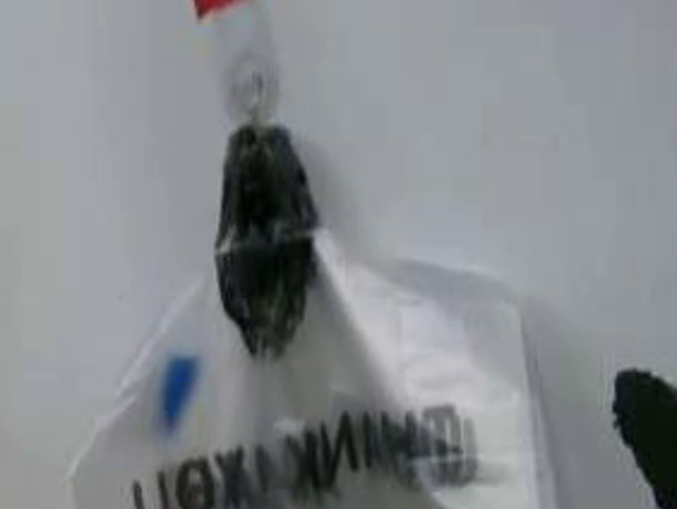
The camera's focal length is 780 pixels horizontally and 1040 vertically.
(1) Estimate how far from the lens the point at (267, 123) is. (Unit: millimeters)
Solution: 534
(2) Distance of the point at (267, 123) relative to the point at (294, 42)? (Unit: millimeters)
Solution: 43
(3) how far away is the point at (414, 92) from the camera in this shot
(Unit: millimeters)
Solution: 518
